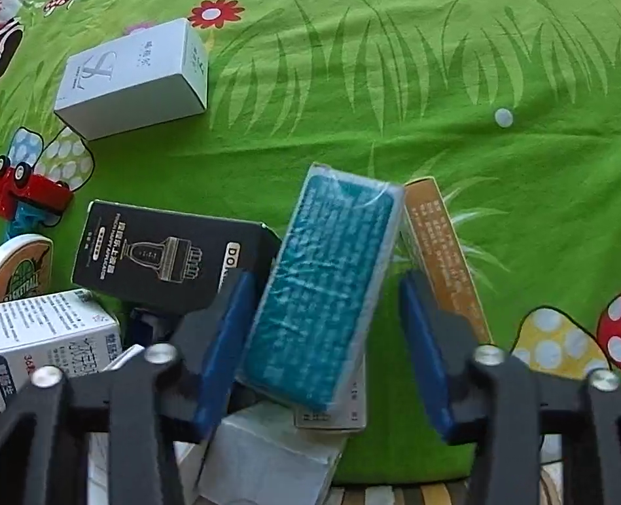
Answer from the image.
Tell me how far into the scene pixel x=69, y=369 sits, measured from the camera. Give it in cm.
About 13 cm
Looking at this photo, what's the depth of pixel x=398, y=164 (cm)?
About 18 cm
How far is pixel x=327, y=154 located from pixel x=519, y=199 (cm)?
About 9 cm
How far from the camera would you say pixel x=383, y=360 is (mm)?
About 162 mm
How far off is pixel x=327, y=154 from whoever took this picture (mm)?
About 185 mm
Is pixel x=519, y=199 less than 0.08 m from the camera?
Nope
